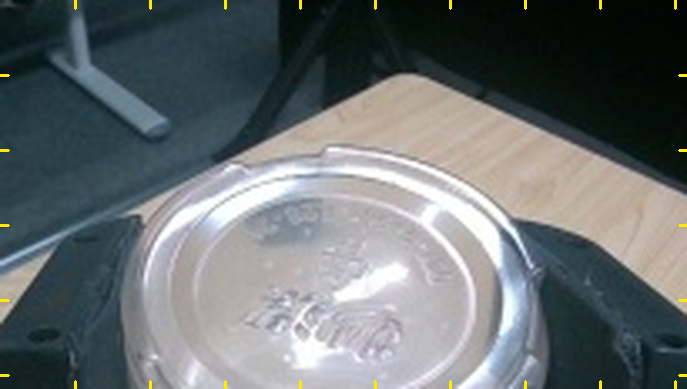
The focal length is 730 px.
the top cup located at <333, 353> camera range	8.8 centimeters.
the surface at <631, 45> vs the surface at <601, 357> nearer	The surface at <601, 357>.
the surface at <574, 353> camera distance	8.8 centimeters.
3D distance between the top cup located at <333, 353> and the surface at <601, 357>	3.0 centimeters.
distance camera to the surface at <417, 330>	9.1 centimeters.
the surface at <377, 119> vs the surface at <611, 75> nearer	The surface at <377, 119>.
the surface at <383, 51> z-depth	159.0 centimeters.
